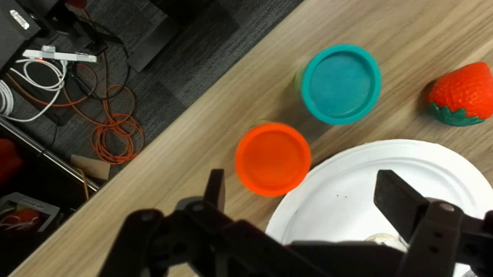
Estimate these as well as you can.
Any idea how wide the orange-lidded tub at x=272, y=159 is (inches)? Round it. Approximately 2 in
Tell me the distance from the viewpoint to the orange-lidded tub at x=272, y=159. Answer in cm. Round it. Approximately 19 cm
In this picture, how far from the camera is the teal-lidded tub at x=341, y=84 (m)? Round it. Approximately 0.18 m
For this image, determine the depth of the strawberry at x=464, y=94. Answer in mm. Approximately 202 mm
